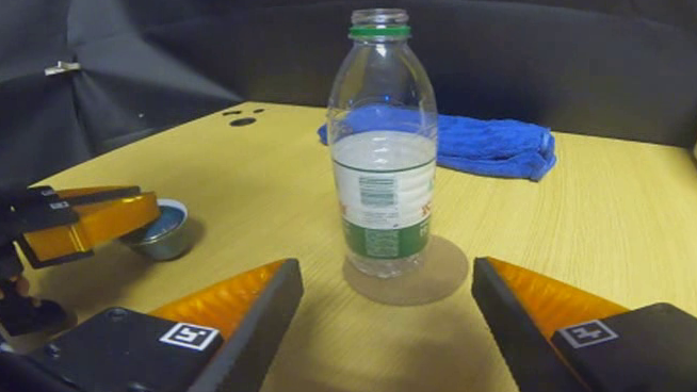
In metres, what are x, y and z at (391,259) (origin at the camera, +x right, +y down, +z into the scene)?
(0.030, 0.052, 0.238)

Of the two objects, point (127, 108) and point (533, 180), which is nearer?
point (533, 180)

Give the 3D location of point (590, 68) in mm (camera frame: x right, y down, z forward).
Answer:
(328, -185, 341)

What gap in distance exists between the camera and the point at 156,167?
1.652ft

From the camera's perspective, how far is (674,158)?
319 millimetres

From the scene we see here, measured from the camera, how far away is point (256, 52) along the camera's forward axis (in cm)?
60.0

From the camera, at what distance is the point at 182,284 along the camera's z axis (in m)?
0.265

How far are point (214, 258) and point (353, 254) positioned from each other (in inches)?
5.43

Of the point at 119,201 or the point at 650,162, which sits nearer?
the point at 119,201

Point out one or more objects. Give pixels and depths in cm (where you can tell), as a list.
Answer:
- wooden table (639,231): 23.7 cm
- water bottle (382,166)
- folded blue towel (496,145): 39.8 cm
- round coaster (438,280): 25.0 cm
- teacup (161,231): 26.2 cm

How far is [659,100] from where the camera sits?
0.309m

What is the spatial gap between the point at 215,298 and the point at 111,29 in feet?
2.569

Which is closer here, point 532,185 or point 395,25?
point 395,25

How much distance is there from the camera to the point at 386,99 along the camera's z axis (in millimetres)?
170

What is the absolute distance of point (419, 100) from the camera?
0.570ft

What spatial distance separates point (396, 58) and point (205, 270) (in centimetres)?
25.3

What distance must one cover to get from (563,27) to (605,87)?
11.9cm

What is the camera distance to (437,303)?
0.230 meters
